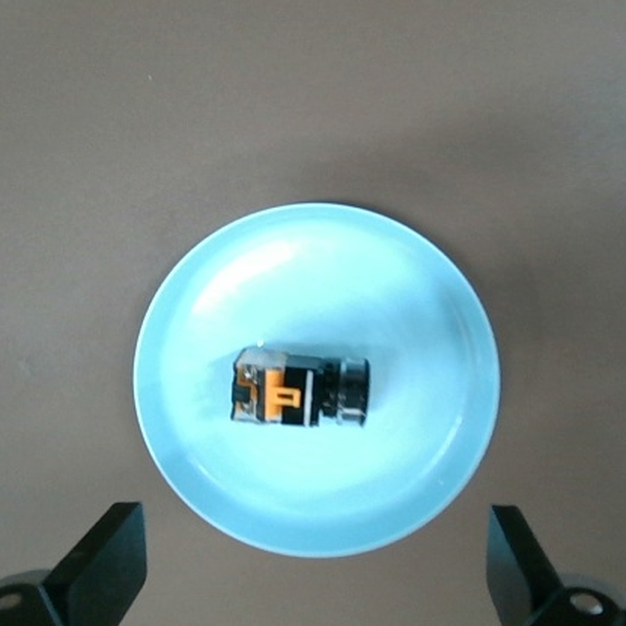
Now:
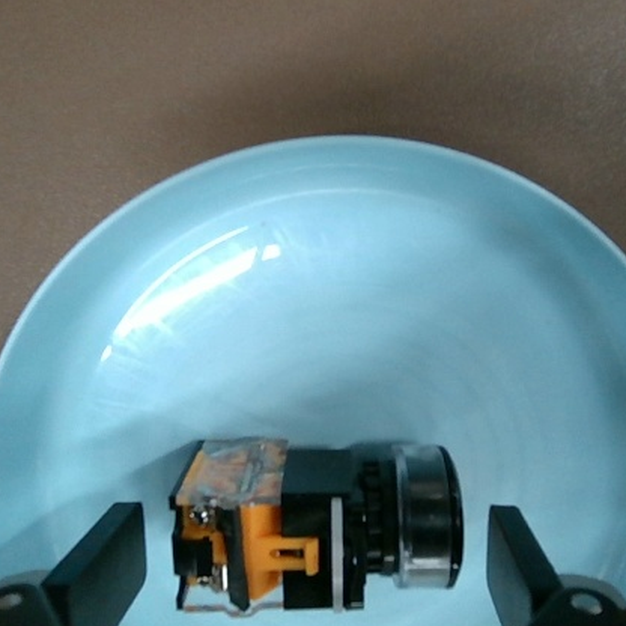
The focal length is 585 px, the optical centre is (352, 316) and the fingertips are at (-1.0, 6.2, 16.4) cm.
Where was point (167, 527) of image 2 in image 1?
[230, 378]
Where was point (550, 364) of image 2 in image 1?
[427, 324]
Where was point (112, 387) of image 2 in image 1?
[203, 317]
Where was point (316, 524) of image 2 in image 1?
[299, 382]
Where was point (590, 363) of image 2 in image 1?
[448, 326]
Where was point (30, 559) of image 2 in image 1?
[155, 397]
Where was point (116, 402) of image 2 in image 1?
[205, 325]
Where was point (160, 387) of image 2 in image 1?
[228, 318]
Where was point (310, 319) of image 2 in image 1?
[307, 290]
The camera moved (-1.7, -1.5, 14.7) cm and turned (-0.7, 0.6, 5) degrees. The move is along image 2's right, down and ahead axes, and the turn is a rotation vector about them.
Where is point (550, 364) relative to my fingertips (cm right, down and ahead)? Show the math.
Same point in image 1: (427, 324)
Lens distortion: small
Without the rotation = (427, 324) rotated by (0.7, -0.6, -5) degrees = (421, 311)
Disparity in x = 421 − 550 = -129 px
Pixels from centre = 421 − 352 = 69 px
Depth = (focal length × move right − pixels from centre × move ahead) / disparity = (585 × (-1.7) − 69 × 14.7) / (-129) = (-994.5 − 1014.3) / (-129) = -2008.8 / (-129) = 15.6 cm
Right of the camera = (x − centre x) × depth / focal length = (550 − 352) × 15.6 / 585 = 5.3 cm
Down from the camera = (y − centre y) × depth / focal length = (364 − 316) × 15.6 / 585 = 1.3 cm
From the fingertips = (right, down, depth) − fingertips = (5.3, 1.3, 15.6) − (-1.0, 6.2, 16.4) = (6.3, -4.9, -0.8) cm
Would closing now pinch that exact spot? no
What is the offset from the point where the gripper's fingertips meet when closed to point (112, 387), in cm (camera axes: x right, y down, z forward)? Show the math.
Same point in image 1: (203, 317)
Lens distortion: small
Without the rotation = (203, 317) rotated by (0.7, -0.6, -5) degrees = (197, 323)
Disparity in x = 197 − 112 = 85 px
Pixels from centre = 197 − 352 = -155 px
Depth = (focal length × move right − pixels from centre × move ahead) / disparity = (585 × (-1.7) − (-155) × 14.7) / 85 = (-994.5 − (-2278.5)) / 85 = 1284 / 85 = 15.1 cm
Right of the camera = (x − centre x) × depth / focal length = (112 − 352) × 15.1 / 585 = -6.2 cm
Down from the camera = (y − centre y) × depth / focal length = (387 − 316) × 15.1 / 585 = 1.8 cm
From the fingertips = (right, down, depth) − fingertips = (-6.2, 1.8, 15.1) − (-1.0, 6.2, 16.4) = (-5.2, -4.4, -1.3) cm
Would closing now pinch that exact spot? no
